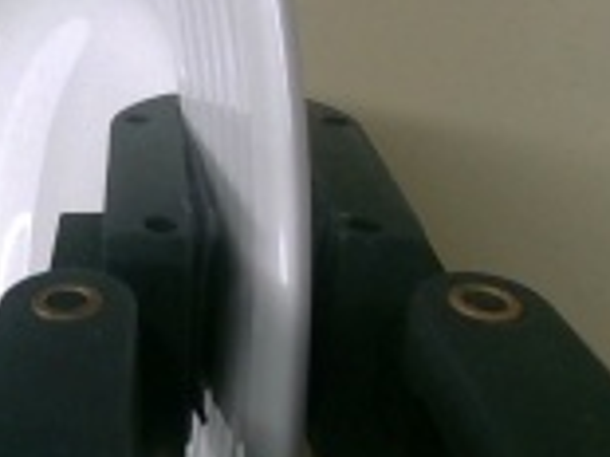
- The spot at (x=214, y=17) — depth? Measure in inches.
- approx. 3.5 inches
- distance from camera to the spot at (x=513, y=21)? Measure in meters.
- approx. 0.167 meters
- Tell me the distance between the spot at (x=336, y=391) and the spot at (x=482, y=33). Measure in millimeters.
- approx. 109 millimeters
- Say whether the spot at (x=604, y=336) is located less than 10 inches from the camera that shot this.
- yes
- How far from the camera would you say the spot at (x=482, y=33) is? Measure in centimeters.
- approx. 17.1 centimeters
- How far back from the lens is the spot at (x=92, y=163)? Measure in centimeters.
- approx. 17.6 centimeters
